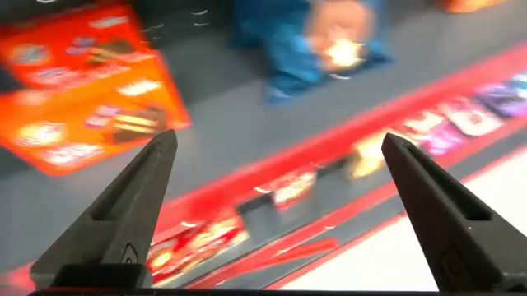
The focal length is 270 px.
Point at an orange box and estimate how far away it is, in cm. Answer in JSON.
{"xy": [82, 90], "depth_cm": 29.1}
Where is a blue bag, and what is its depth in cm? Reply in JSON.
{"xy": [305, 41], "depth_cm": 34.1}
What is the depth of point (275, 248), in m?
0.715
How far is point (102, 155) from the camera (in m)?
0.361
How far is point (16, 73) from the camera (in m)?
0.389
